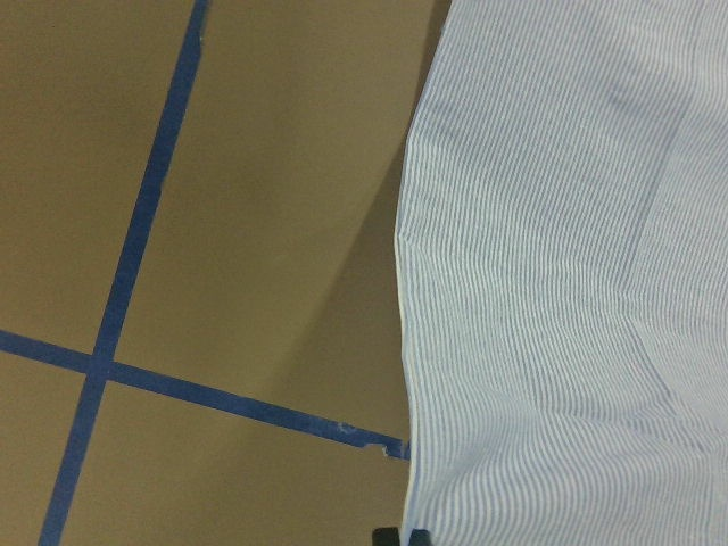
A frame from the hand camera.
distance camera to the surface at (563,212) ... 26 cm
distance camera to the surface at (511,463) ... 21 cm
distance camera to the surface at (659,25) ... 26 cm
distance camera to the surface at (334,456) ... 26 cm
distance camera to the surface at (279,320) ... 26 cm
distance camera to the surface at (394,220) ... 26 cm
